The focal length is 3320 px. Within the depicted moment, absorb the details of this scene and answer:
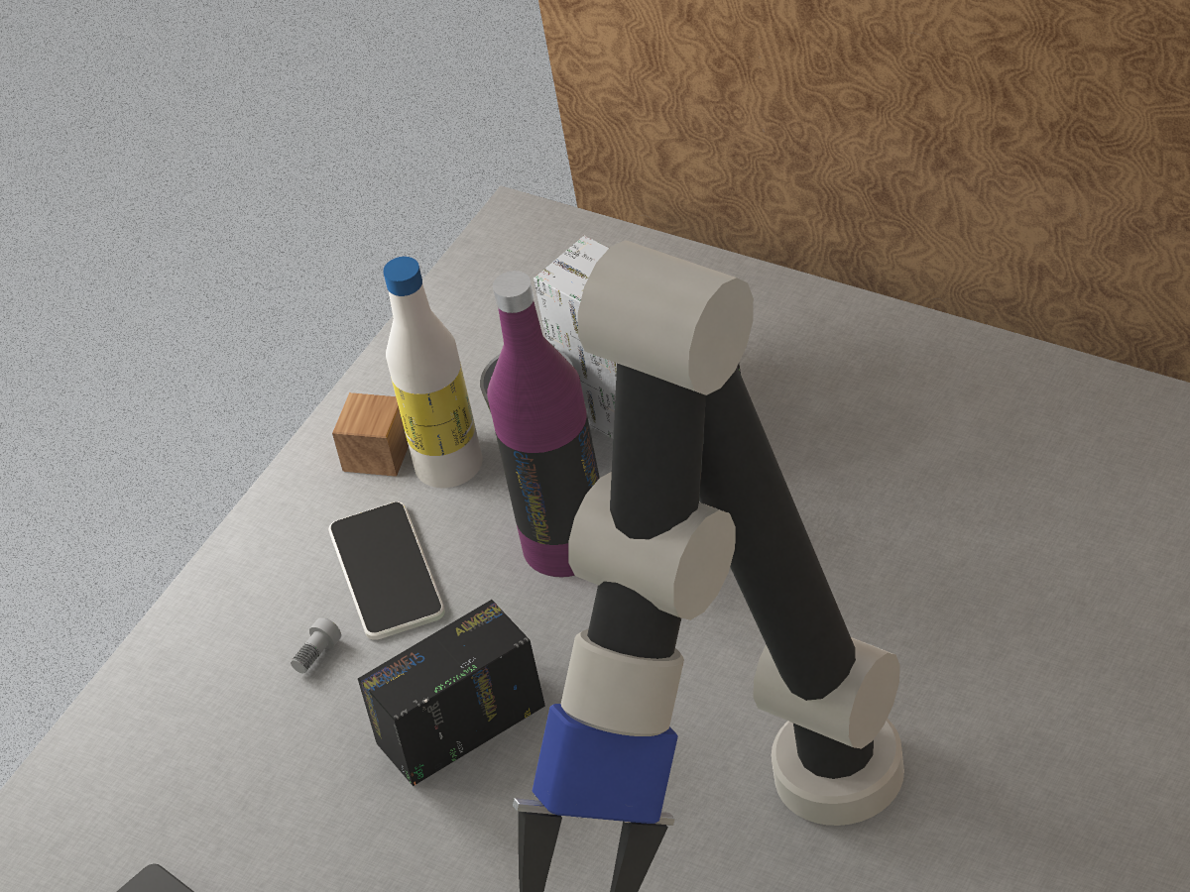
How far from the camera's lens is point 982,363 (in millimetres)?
2883

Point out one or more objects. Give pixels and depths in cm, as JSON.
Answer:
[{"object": "cube", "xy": [370, 435], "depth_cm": 285.4}, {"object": "bottle", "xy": [428, 384], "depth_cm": 277.9}]

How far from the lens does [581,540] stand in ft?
7.208

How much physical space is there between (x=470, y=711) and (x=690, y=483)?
0.531m

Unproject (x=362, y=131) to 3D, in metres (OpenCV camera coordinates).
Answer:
(-0.297, -0.403, 4.247)

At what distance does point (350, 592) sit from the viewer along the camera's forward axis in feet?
9.169

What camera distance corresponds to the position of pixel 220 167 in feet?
13.898

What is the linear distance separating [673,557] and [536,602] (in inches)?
23.96

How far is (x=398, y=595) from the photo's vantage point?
2.776 metres

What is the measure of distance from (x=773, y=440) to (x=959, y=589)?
239 millimetres

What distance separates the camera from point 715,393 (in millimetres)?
2134

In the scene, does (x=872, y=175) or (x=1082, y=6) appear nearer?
(x=1082, y=6)

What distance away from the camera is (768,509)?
2.256 m

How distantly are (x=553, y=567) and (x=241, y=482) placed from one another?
1.129 meters

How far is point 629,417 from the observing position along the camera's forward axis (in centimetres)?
212.4

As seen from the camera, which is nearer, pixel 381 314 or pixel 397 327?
pixel 397 327

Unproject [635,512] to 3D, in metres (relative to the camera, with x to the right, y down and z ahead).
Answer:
(0.026, 0.044, 2.164)
